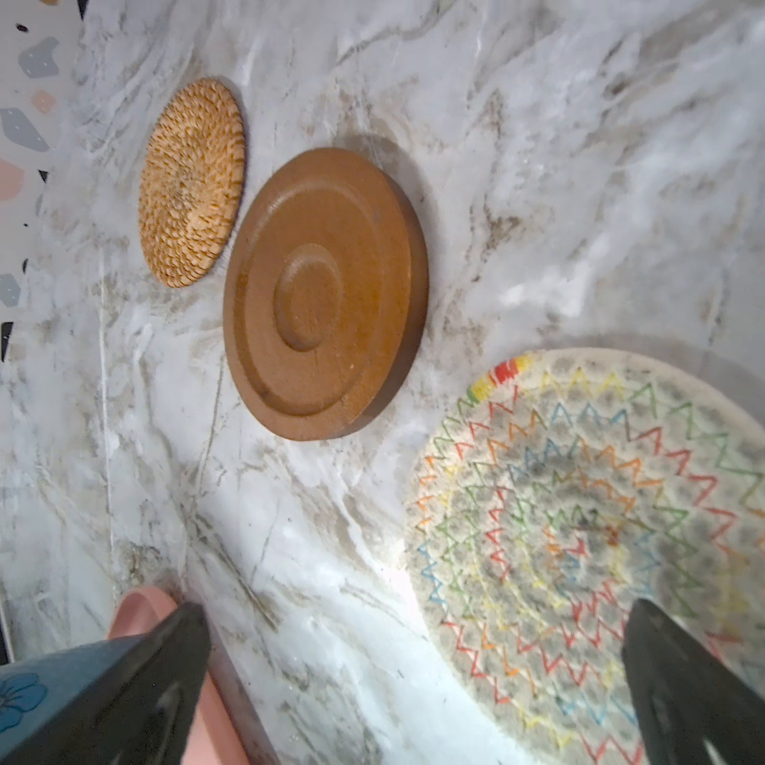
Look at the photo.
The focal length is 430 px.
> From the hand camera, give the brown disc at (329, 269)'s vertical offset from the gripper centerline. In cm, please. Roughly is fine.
up 5
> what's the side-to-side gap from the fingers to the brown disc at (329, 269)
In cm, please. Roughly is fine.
left 3
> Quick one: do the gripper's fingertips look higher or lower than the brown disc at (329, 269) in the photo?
lower
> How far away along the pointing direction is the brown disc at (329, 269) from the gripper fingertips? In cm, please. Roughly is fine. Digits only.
11
